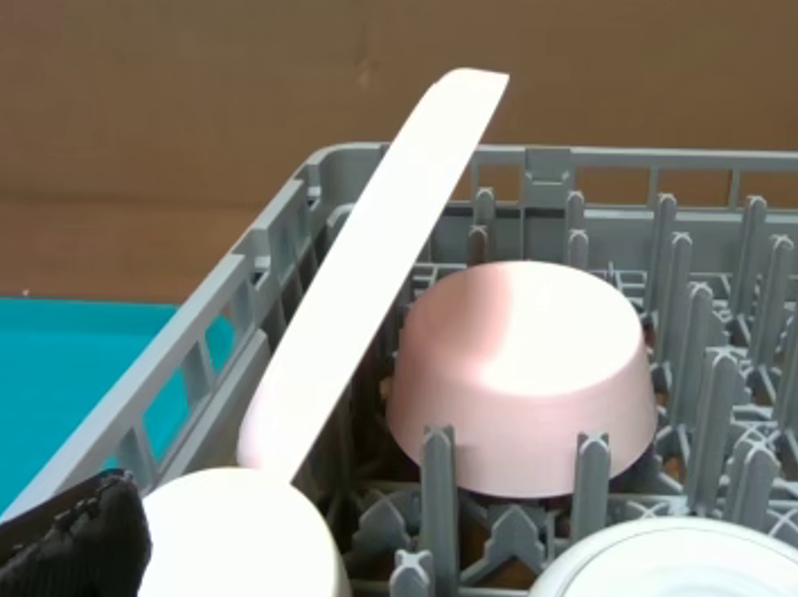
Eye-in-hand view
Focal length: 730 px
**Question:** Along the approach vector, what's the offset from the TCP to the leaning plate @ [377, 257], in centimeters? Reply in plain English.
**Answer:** To be level with the leaning plate @ [377, 257], the gripper must still advance 13.4cm.

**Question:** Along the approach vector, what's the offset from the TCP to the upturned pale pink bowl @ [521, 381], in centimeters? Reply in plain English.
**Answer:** To be level with the upturned pale pink bowl @ [521, 381], the gripper must still advance 14.9cm.

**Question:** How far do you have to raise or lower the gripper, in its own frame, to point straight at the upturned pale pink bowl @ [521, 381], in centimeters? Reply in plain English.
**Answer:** The gripper's vertical error to the upturned pale pink bowl @ [521, 381], expressed in its own frame, is 8.5cm down.

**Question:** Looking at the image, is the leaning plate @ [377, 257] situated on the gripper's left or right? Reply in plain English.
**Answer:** The leaning plate @ [377, 257] lies to the gripper's left.

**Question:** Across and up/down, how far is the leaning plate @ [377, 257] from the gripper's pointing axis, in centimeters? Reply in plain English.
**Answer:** In the gripper frame, pointing the fingers straight at the leaning plate @ [377, 257] calls for a shift of 3.6cm left and 2.8cm down.

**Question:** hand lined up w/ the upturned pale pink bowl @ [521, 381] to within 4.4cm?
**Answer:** no

